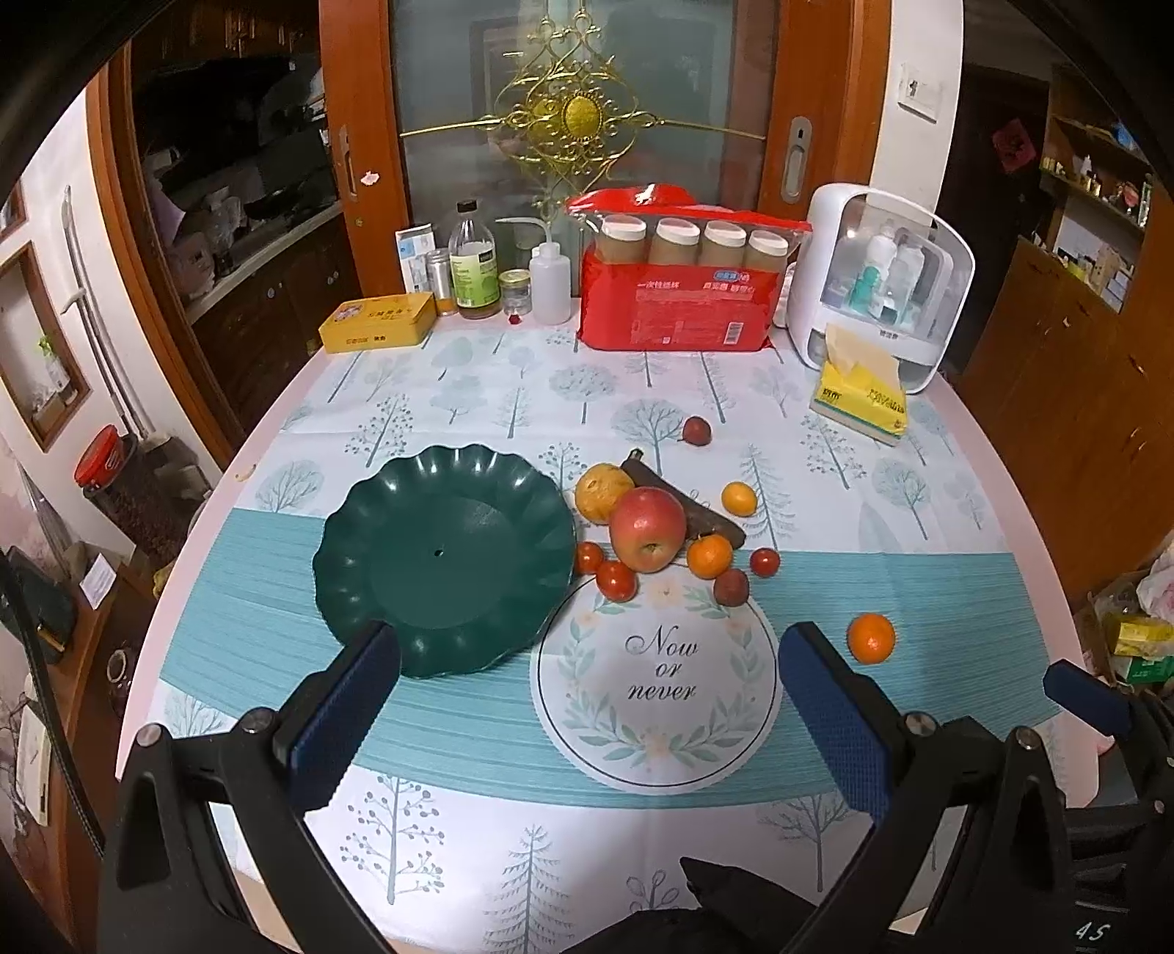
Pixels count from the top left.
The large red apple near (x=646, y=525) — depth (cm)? 35.2 centimeters
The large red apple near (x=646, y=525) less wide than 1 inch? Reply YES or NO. NO
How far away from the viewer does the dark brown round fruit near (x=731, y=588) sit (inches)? 13.9 inches
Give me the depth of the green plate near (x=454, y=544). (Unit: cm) 39.8 centimeters
